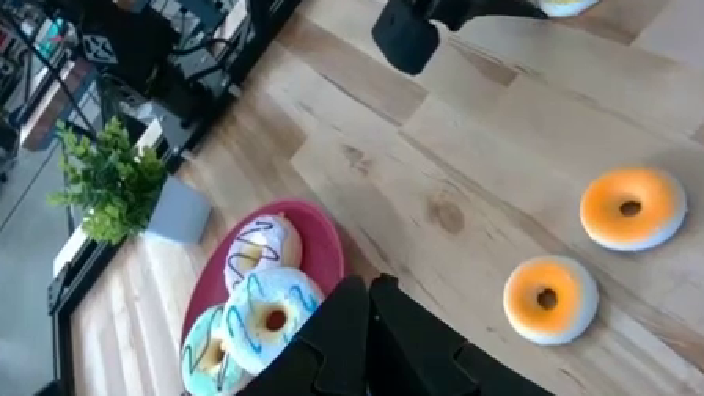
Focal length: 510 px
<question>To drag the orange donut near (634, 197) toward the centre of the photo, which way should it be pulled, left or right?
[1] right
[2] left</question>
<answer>2</answer>
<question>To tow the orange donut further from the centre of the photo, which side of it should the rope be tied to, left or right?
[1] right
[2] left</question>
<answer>1</answer>
